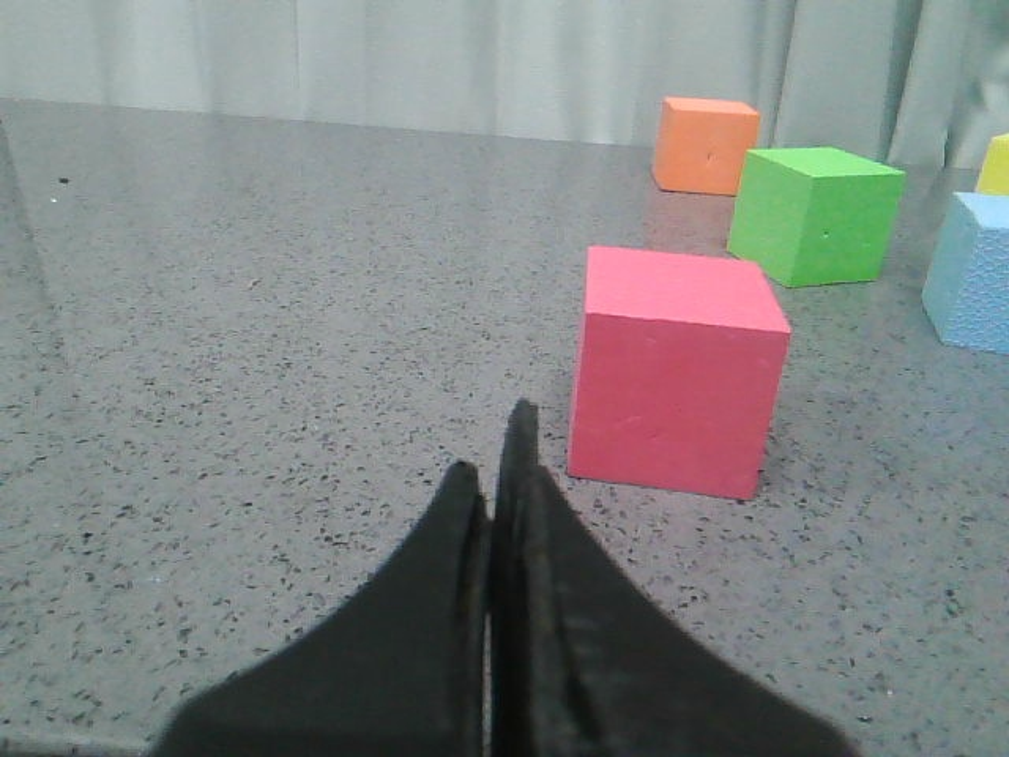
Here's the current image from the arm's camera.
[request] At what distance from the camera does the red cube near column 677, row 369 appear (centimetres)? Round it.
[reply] About 23 centimetres.
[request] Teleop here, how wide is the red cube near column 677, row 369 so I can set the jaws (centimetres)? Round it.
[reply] About 6 centimetres.
